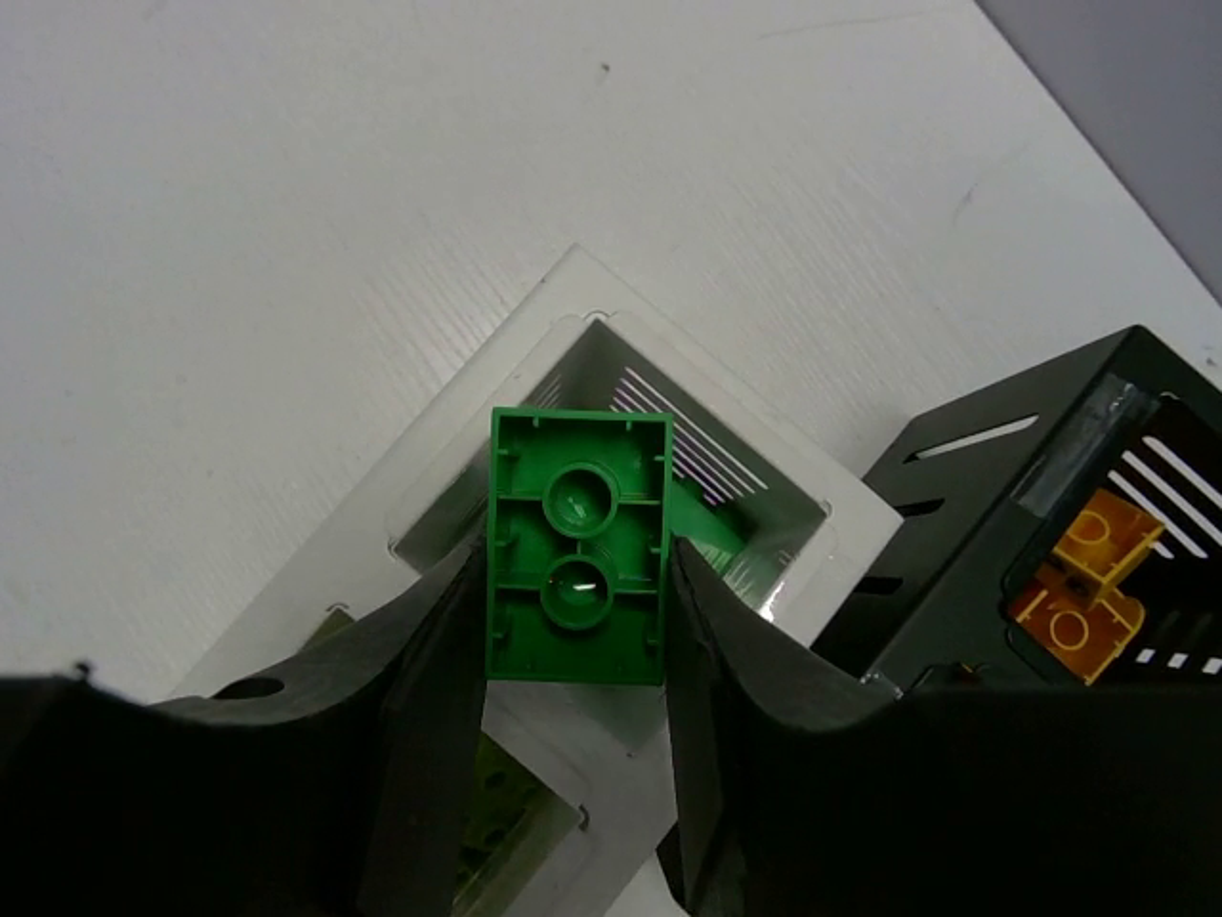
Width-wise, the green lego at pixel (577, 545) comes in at 3 centimeters.
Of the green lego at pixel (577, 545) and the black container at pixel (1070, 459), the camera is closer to the green lego.
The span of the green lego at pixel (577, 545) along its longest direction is 5 centimeters.
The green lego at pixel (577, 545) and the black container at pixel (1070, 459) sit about 13 centimeters from each other.
